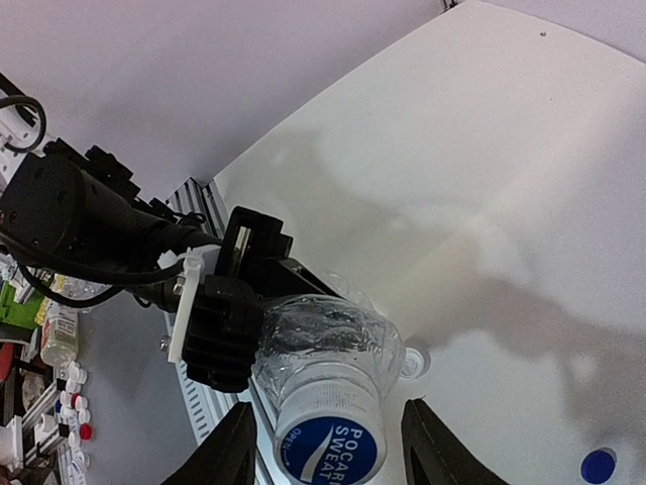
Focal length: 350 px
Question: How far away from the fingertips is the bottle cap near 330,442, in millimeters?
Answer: 19 millimetres

